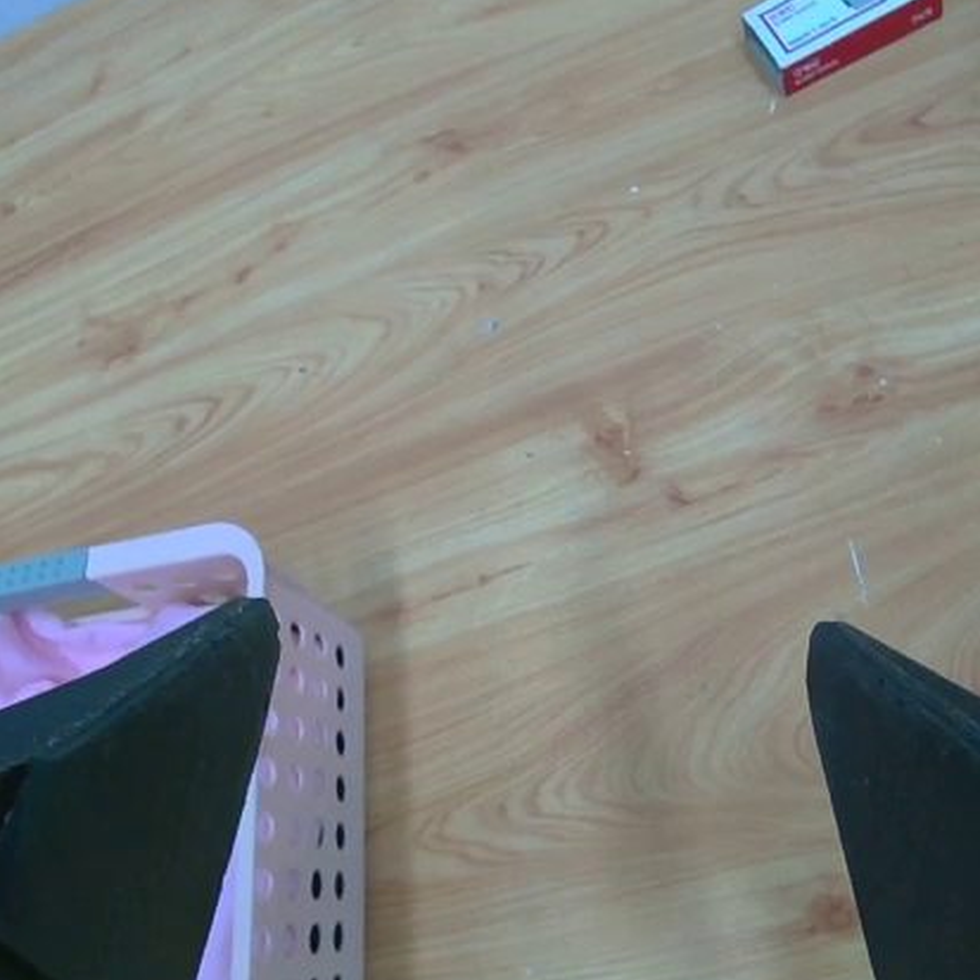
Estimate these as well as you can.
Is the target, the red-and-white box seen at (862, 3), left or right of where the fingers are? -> right
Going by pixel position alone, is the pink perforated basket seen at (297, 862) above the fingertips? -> no
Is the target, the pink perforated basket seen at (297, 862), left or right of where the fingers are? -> left
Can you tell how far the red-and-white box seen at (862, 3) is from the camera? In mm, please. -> 362
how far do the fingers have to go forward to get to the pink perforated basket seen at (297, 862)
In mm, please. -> 12
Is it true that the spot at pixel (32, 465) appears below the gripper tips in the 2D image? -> no
